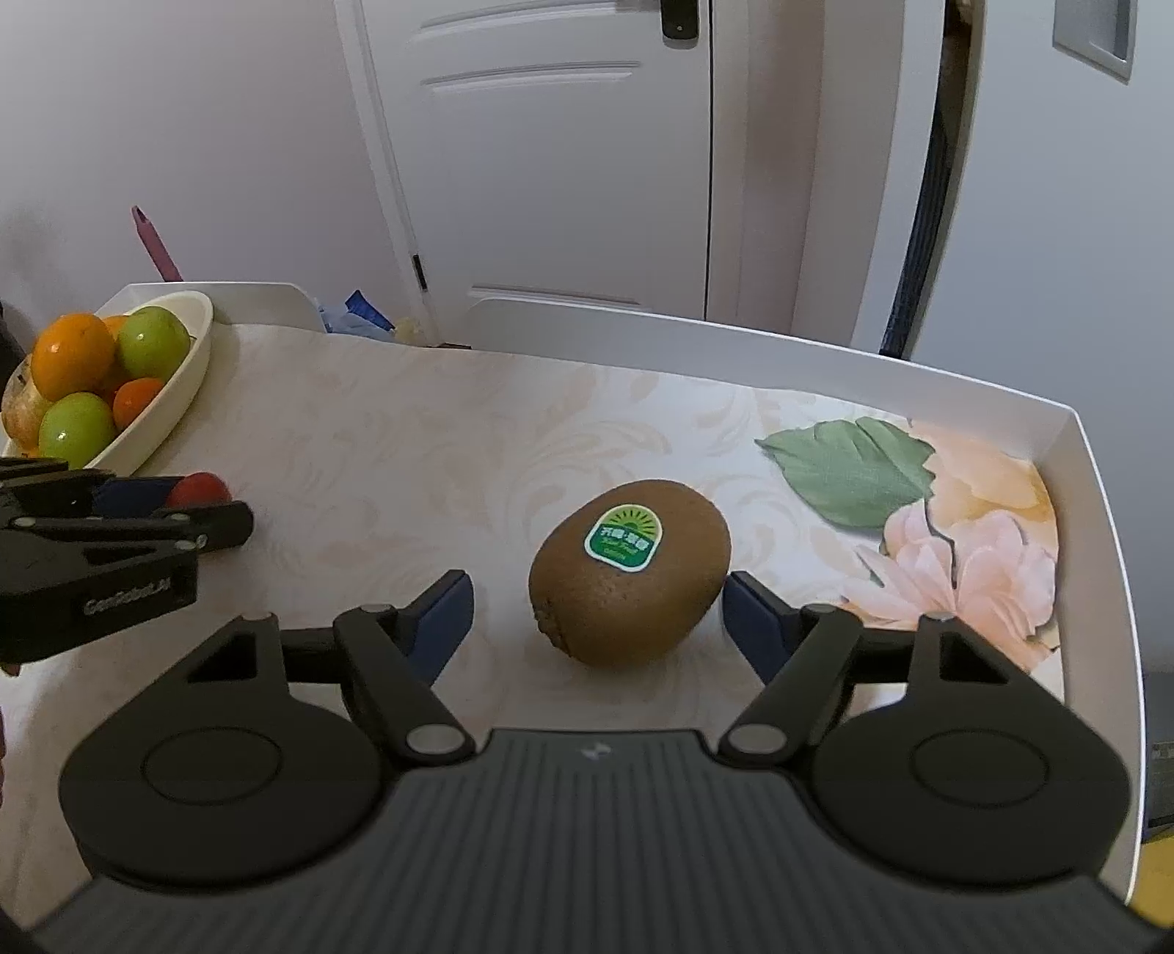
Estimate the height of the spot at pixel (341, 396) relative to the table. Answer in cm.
0.0 cm
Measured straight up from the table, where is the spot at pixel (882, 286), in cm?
2.3 cm
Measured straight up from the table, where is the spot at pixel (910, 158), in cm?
9.4 cm
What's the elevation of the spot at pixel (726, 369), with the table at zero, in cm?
1.6 cm
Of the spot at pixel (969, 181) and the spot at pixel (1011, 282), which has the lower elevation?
the spot at pixel (1011, 282)
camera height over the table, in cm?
15.9 cm
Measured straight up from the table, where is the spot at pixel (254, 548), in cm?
0.0 cm
